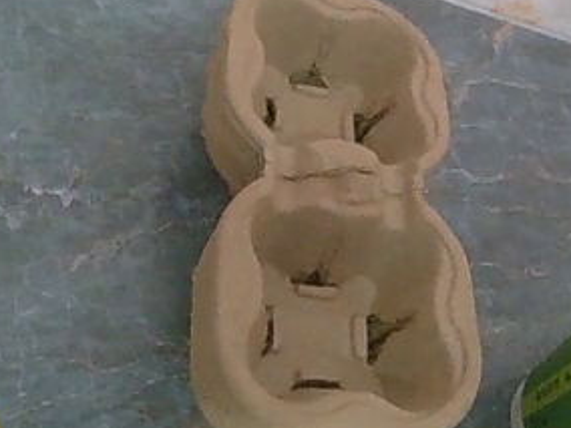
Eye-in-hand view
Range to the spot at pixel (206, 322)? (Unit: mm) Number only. 288
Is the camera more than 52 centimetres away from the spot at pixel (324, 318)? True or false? False.
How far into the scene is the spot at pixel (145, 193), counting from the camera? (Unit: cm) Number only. 38.5
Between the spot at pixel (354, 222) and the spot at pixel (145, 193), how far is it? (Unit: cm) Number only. 11.3
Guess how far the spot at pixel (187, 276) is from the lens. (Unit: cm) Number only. 37.2
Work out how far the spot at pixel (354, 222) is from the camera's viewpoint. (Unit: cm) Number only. 32.5
